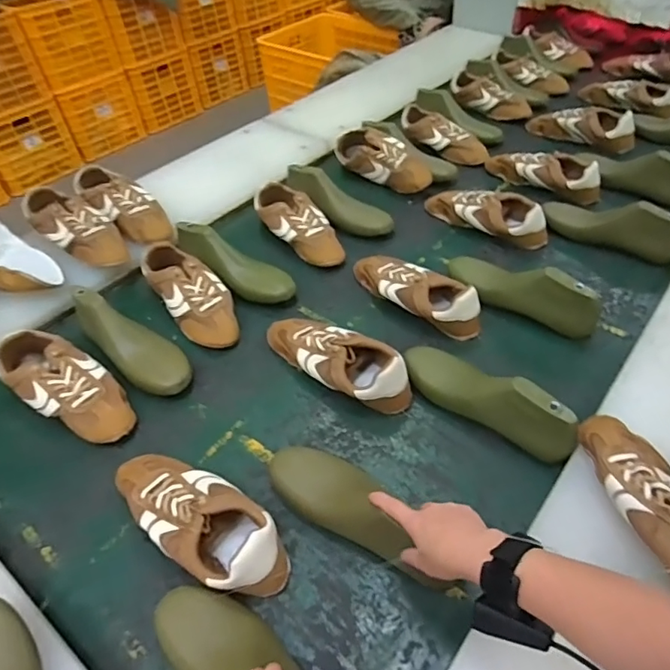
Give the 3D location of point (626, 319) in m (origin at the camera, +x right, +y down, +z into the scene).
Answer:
(0.510, -0.027, 0.855)

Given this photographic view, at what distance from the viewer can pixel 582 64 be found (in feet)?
5.336

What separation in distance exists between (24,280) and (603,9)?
1.798 m

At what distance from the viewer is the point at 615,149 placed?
4.204 feet

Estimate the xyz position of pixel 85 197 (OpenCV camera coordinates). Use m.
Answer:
(-0.506, -0.280, 1.107)

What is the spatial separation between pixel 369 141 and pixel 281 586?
958 mm

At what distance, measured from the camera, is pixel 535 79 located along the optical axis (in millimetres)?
1539

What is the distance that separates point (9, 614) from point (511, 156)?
47.62 inches

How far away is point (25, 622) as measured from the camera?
56.1cm

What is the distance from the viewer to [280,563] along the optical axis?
620 millimetres

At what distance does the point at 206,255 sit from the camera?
0.996 metres

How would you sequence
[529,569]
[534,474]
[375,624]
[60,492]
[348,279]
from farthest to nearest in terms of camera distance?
[348,279], [60,492], [534,474], [375,624], [529,569]

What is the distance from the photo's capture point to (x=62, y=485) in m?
0.740

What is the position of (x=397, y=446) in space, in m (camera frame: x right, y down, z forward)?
(0.092, 0.162, 0.733)

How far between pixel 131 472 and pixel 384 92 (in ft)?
4.108

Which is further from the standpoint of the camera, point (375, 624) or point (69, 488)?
point (69, 488)

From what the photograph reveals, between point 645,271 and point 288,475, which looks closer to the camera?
point 288,475

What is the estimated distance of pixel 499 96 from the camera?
55.94 inches

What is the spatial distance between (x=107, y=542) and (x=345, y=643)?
332mm

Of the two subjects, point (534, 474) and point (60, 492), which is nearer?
point (534, 474)

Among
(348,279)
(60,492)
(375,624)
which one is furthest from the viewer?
(348,279)

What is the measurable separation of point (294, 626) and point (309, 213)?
2.480 feet

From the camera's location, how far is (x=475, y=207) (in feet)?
3.382
